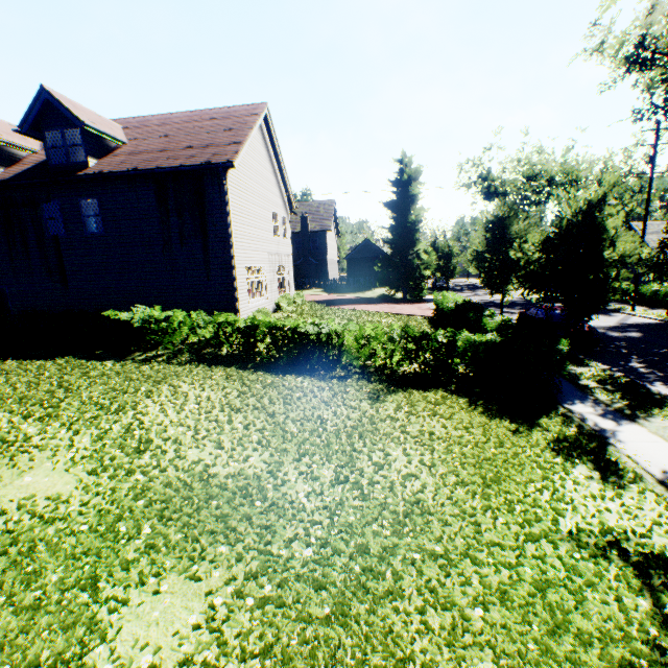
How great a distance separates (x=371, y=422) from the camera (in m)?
7.48

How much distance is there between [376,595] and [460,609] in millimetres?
882

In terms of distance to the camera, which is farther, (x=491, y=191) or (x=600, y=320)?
(x=491, y=191)

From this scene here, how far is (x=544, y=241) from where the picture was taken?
40.1 ft

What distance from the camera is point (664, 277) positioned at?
806 inches

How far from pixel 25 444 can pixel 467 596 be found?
7.41 metres

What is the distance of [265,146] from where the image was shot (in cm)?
1911

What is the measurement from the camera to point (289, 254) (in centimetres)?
2398

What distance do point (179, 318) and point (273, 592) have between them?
10795mm

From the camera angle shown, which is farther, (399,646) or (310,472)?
(310,472)

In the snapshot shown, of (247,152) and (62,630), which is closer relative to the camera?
(62,630)

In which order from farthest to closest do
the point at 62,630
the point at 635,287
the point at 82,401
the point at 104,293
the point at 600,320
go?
the point at 635,287 > the point at 600,320 > the point at 104,293 > the point at 82,401 > the point at 62,630

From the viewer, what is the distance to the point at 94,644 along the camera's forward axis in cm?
301

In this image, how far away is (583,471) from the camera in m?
6.33

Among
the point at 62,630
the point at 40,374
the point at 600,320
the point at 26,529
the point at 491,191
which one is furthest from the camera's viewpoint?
the point at 491,191

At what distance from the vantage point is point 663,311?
23.1m

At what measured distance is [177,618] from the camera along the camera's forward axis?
328 centimetres

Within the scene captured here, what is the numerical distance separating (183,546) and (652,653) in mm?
5013

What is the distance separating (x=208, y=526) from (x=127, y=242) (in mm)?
15026

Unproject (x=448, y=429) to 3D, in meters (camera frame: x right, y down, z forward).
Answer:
(2.56, 2.14, 7.48)

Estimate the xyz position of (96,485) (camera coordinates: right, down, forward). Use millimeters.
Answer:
(-3505, 2241, 4930)

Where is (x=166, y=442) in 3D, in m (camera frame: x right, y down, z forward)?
(-3.07, 1.98, 6.12)

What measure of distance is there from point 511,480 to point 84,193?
63.4ft
